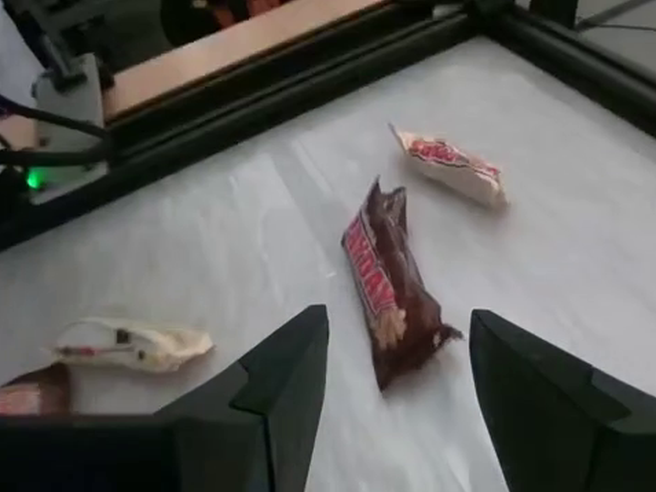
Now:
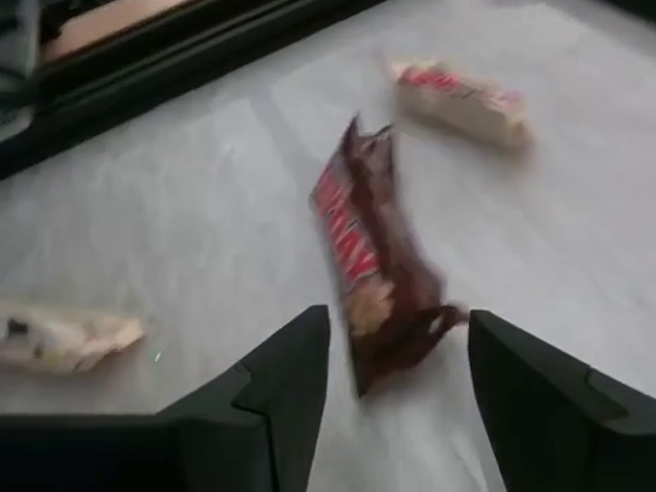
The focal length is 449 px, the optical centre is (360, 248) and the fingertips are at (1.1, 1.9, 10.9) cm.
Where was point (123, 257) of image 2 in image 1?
[190, 283]
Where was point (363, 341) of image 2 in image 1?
[385, 351]
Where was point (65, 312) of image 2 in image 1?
[157, 326]
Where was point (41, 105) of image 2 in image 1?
[114, 155]
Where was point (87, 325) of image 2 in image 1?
[176, 336]
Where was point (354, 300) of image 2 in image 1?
[379, 321]
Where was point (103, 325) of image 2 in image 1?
[187, 336]
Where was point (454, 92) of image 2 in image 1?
[452, 163]
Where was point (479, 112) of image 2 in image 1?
[470, 179]
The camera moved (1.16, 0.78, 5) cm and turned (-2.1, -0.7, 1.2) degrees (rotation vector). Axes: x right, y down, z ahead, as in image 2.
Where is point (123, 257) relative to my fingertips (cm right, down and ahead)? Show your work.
Match in image 1: (190, 283)
Lens distortion: small
Without the rotation = (190, 283) rotated by (2.1, 0.7, -1.2) degrees = (197, 270)
Parallax in x = 197 − 123 = 74 px
Pixels from centre = 197 − 360 = -163 px
Depth = (focal length × move right − pixels from centre × move ahead) ÷ parallax = (449 × 1.16 − (-163) × 5) ÷ 74 = (520.84 − (-815)) ÷ 74 = 1335.84 ÷ 74 = 18.1 cm
Right of the camera = (x − centre x) × depth ÷ focal length = (123 − 360) × 18.1 ÷ 449 = -9.6 cm
Down from the camera = (y − centre y) × depth ÷ focal length = (257 − 248) × 18.1 ÷ 449 = 0.4 cm
Offset = (right, down, depth) − fingertips = (-9.6, 0.4, 18.1) − (1.1, 1.9, 10.9) = (-10.7, -1.5, 7.2) cm
If I closed now, would that point be between the fingertips? no
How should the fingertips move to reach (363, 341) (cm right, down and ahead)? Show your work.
Match in image 1: (385, 351)
Lens distortion: small
Without the rotation = (385, 351) rotated by (2.1, 0.7, -1.2) degrees = (392, 333)
Parallax in x = 392 − 363 = 29 px
Pixels from centre = 392 − 360 = 32 px
Depth = (focal length × move right − pixels from centre × move ahead) ÷ parallax = (449 × 1.16 − 32 × 5) ÷ 29 = (520.84 − 160) ÷ 29 = 360.84 ÷ 29 = 12.4 cm
Right of the camera = (x − centre x) × depth ÷ focal length = (363 − 360) × 12.4 ÷ 449 = 0.1 cm
Down from the camera = (y − centre y) × depth ÷ focal length = (341 − 248) × 12.4 ÷ 449 = 2.6 cm
Offset = (right, down, depth) − fingertips = (0.1, 2.6, 12.4) − (1.1, 1.9, 10.9) = (-1.0, 0.7, 1.5) cm
If I closed now, would that point be between the fingertips? maybe
